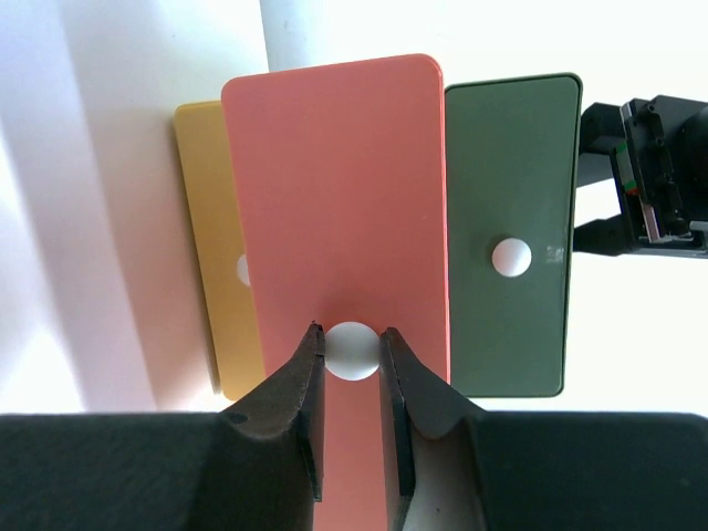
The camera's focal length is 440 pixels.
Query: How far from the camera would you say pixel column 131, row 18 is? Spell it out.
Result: twenty centimetres
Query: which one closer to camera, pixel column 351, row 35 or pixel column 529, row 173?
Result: pixel column 529, row 173
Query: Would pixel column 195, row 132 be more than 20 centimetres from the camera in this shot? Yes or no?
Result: yes
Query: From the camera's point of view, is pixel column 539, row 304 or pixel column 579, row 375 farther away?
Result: pixel column 579, row 375
